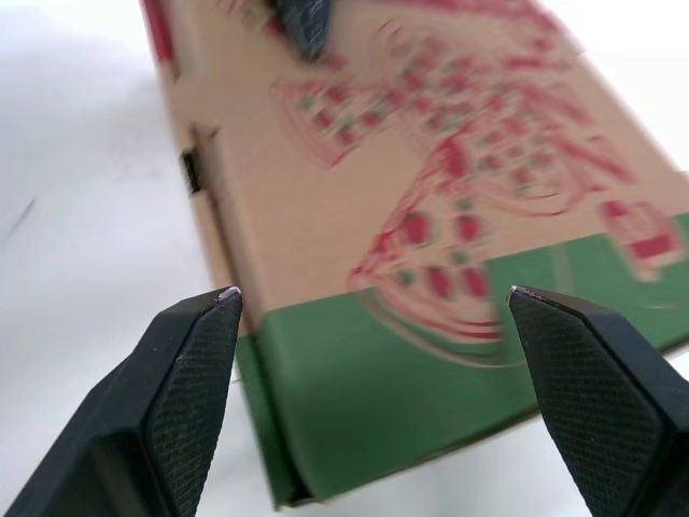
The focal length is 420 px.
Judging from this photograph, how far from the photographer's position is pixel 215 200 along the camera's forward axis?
0.122 meters

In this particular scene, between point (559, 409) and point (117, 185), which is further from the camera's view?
point (117, 185)

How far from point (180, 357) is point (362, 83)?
0.120m

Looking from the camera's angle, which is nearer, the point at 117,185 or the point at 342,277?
the point at 342,277

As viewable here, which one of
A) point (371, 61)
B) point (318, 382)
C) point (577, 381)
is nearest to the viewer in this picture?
point (577, 381)

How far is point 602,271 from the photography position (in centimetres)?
15.2

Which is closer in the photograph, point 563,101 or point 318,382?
point 318,382

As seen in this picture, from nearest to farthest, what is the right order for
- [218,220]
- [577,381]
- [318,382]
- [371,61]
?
1. [577,381]
2. [318,382]
3. [218,220]
4. [371,61]

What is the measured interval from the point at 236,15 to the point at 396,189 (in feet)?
0.265

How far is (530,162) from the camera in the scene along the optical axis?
0.545ft

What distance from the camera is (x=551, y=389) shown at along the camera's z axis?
8.6 cm

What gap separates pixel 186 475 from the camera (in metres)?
0.068

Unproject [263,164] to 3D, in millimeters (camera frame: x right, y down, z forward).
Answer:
(-24, -27, 120)

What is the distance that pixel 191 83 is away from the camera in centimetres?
12.3

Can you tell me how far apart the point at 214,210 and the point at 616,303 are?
0.139 m

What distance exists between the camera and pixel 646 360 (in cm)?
6.5

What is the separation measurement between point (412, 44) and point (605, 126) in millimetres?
103

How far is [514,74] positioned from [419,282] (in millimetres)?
127

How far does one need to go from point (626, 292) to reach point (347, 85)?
12.5cm

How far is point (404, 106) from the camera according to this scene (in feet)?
0.506

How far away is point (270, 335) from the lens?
0.100 m

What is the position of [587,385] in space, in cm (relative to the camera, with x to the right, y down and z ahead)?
(4.2, 2.2, 7.2)

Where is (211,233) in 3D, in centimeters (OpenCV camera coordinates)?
(-3.9, -0.8, 12.2)
